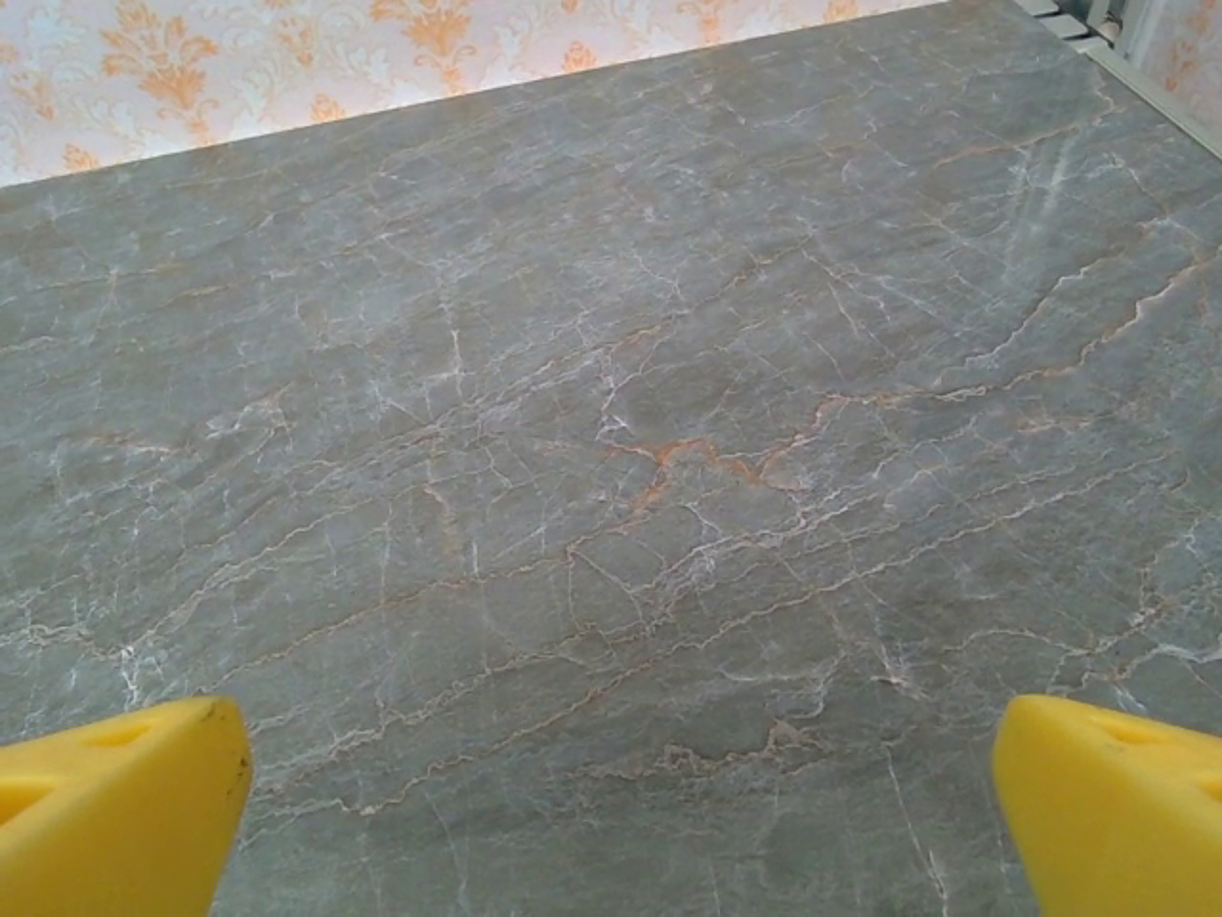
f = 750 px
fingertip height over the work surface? To bring its tips level with the work surface, the hand must descend 69 millimetres.
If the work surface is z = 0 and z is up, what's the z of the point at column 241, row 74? Relative to the work surface, the height of the point at column 241, row 74 is 20 millimetres.
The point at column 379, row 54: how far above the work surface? Relative to the work surface, the height of the point at column 379, row 54 is 16 millimetres.
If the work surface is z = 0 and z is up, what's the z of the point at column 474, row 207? Measured up from the work surface, the point at column 474, row 207 is at 0 millimetres.
